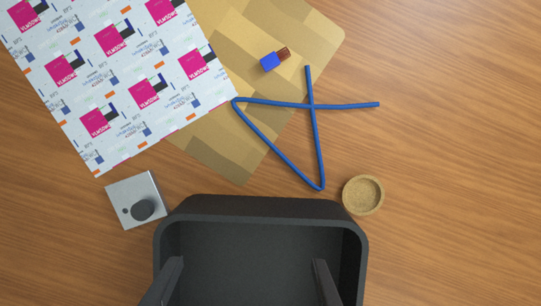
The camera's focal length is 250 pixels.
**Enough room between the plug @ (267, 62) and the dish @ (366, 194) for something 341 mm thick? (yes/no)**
No

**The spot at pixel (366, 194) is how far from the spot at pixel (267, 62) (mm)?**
Around 207 mm

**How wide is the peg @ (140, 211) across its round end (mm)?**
Around 24 mm

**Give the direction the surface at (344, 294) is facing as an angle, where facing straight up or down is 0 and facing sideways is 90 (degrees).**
Around 90°

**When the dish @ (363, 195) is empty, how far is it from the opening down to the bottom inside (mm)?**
Around 7 mm

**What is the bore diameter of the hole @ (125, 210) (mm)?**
Around 8 mm

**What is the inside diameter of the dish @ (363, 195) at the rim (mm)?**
Around 46 mm

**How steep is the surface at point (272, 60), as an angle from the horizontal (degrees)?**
Around 0°

